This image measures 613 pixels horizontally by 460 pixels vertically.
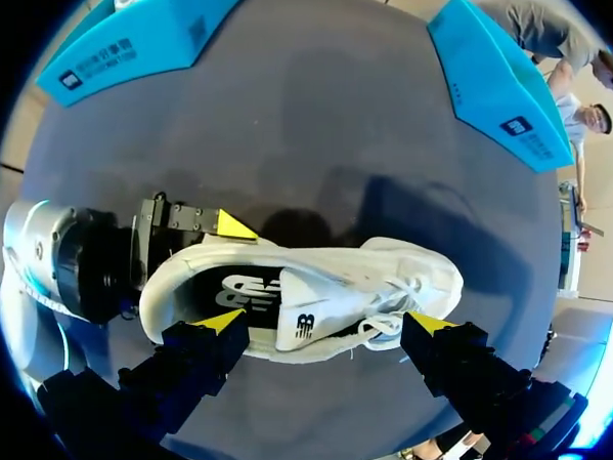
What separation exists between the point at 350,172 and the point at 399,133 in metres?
0.094

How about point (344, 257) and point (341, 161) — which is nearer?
point (344, 257)

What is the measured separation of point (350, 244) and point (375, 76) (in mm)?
240

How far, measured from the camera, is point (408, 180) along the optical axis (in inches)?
9.33

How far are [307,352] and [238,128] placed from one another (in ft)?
0.729

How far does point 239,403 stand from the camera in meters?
0.197

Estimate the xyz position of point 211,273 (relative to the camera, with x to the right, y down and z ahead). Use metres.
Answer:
(-0.078, 0.034, 0.162)

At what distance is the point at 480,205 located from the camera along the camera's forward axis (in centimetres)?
25.6

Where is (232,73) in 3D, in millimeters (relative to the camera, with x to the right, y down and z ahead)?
(-100, -200, 212)

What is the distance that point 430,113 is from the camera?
0.248 metres

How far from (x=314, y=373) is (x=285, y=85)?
13.59 inches

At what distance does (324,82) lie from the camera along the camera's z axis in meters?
0.227

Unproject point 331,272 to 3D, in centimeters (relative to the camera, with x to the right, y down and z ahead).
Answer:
(1.3, 2.3, 11.7)

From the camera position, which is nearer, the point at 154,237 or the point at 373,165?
the point at 154,237

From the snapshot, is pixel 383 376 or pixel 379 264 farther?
pixel 383 376

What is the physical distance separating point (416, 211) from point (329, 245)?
0.382 feet

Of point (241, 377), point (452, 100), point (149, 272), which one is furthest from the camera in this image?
point (452, 100)

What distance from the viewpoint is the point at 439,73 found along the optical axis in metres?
0.259

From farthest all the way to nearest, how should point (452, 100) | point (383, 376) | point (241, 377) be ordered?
point (452, 100), point (383, 376), point (241, 377)

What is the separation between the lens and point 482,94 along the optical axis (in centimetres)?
18.7

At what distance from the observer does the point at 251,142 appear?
0.699 feet

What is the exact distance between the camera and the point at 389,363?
0.738ft

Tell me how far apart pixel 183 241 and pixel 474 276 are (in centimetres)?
39.0
